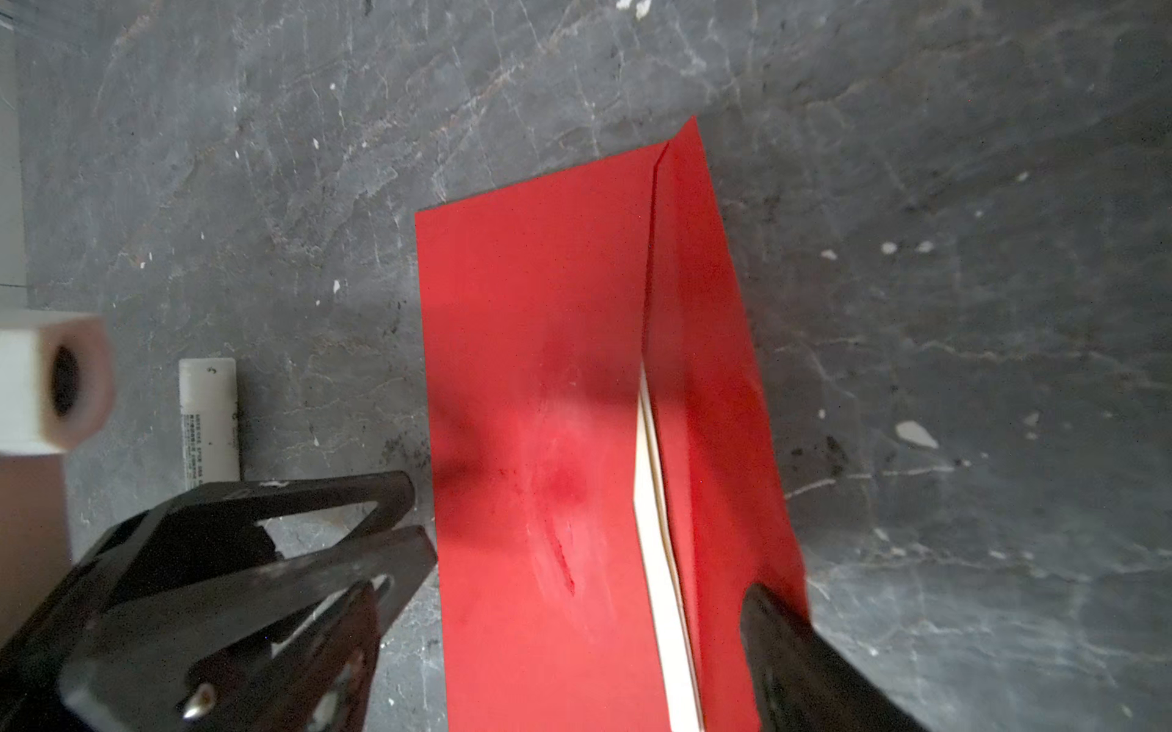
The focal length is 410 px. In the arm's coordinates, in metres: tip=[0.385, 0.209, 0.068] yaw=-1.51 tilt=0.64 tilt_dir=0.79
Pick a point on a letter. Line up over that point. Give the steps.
Letter: pixel (652, 538)
Where the gripper would land: (624, 521)
Offset right in the picture ~ 0.010 m
Offset up in the picture ~ -0.004 m
Picture right, in the arm's axes = (cos(yaw), sin(yaw)) = (cos(-1.51), sin(-1.51)) = (0.061, -0.998)
Picture up, in the arm's axes = (-sin(yaw), cos(yaw)) = (0.998, 0.061)
Move = offset right * picture right + offset up * picture up = 0.010 * (0.061, -0.998) + (-0.004) * (0.998, 0.061) = (-0.003, -0.010) m
Goal = tip + move = (0.385, 0.209) + (-0.003, -0.010) = (0.382, 0.199) m
Distance to move = sqrt((-0.003)**2 + (-0.010)**2) = 0.010 m
Already lined up (within 0.02 m)? 0.010 < 0.02, so yes
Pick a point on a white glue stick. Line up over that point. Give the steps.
White glue stick: pixel (208, 422)
Where the gripper would land: (624, 521)
Offset right in the picture ~ -0.238 m
Offset up in the picture ~ 0.022 m
Picture right, in the arm's axes = (cos(yaw), sin(yaw)) = (cos(-1.51), sin(-1.51)) = (0.061, -0.998)
Picture up, in the arm's axes = (-sin(yaw), cos(yaw)) = (0.998, 0.061)
Move = offset right * picture right + offset up * picture up = -0.238 * (0.061, -0.998) + 0.022 * (0.998, 0.061) = (0.007, 0.239) m
Goal = tip + move = (0.385, 0.209) + (0.007, 0.239) = (0.392, 0.448) m
Distance to move = sqrt(0.007**2 + 0.239**2) = 0.239 m
Already lined up (within 0.02 m)? 0.239 >= 0.02, so no
